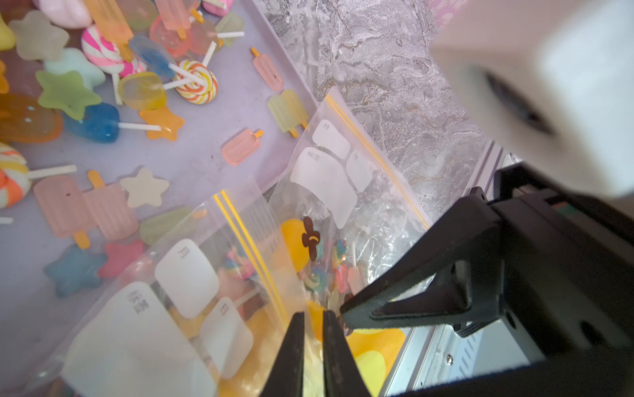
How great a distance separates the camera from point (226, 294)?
0.319 ft

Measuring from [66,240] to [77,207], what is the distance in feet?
0.050

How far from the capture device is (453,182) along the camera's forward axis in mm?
324

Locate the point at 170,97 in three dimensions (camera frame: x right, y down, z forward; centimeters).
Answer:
(-9.2, -5.8, 14.3)

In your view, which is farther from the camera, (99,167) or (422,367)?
(422,367)

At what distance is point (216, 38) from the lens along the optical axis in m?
0.158

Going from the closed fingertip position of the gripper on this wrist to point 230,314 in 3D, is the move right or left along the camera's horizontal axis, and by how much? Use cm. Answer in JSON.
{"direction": "left", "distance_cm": 3.6}

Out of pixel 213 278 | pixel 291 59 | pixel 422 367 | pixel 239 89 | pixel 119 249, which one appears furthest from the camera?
pixel 422 367

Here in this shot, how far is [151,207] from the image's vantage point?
0.416 feet

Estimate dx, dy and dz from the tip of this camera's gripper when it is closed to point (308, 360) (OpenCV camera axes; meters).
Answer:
(-0.003, 0.022, 0.009)

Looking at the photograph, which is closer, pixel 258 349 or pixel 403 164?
pixel 258 349

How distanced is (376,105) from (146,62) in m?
0.217

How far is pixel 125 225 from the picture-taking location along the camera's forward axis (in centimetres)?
11.9

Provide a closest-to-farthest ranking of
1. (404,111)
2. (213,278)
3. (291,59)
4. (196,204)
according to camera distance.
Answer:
1. (213,278)
2. (196,204)
3. (291,59)
4. (404,111)

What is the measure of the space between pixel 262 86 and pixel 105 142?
0.354 ft

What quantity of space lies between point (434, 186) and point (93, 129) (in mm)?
329

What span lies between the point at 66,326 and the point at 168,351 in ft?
0.220

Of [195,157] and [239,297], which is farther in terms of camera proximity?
[195,157]

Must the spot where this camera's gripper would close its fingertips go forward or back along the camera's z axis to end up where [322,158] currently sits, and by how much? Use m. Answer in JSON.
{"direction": "forward", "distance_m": 0.054}

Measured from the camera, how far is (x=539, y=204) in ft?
0.269

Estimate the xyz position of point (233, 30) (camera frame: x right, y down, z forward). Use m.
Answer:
(-0.062, -0.119, 0.171)

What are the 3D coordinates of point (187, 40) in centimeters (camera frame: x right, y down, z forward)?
(-8.1, -9.2, 14.2)

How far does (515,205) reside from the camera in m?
0.085

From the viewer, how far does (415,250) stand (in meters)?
0.101

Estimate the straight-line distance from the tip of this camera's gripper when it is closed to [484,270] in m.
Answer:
0.076

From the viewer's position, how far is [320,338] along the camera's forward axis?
0.353 ft

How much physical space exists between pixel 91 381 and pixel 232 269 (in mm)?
51
